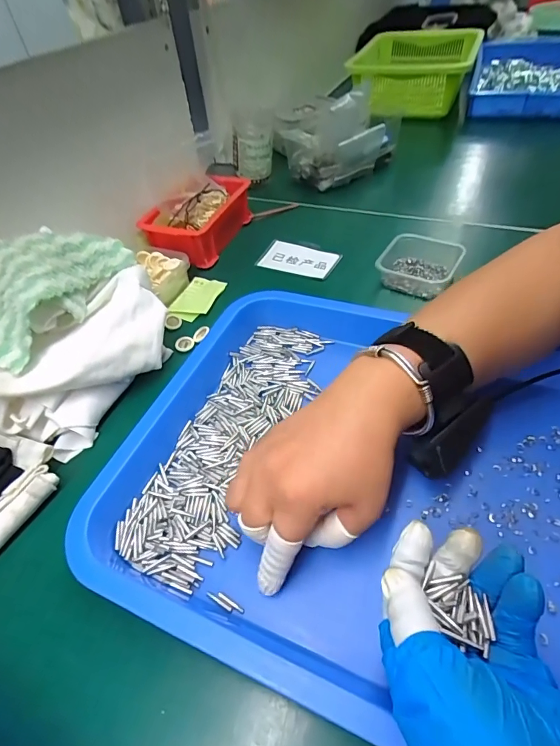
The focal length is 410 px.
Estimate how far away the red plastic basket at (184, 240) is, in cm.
54.9
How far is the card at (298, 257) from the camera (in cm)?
51.6
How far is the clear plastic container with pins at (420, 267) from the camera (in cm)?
46.4
